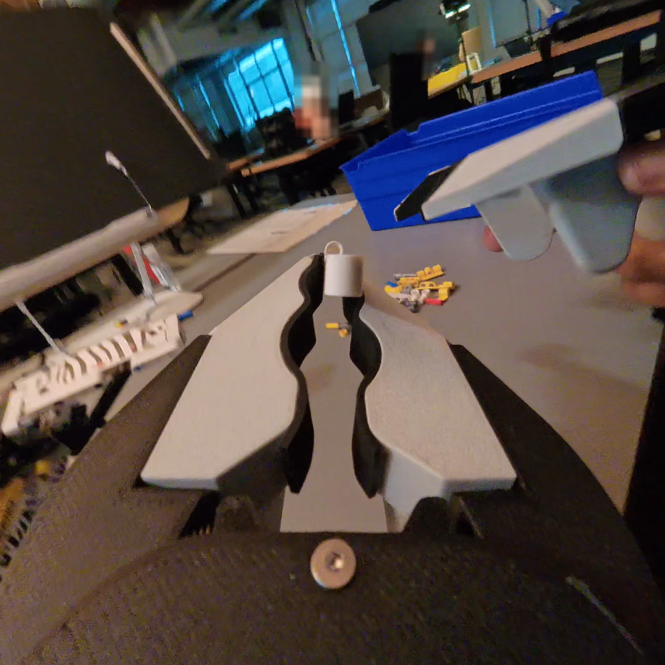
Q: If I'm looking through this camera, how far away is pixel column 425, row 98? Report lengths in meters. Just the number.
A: 2.331
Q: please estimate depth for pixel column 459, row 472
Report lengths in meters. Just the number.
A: 0.067
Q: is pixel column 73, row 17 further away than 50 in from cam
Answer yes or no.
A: No.
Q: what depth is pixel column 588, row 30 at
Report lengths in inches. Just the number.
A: 46.2
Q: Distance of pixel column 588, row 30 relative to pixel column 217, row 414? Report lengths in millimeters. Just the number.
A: 1739
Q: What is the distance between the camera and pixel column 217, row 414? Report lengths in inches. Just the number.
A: 3.1
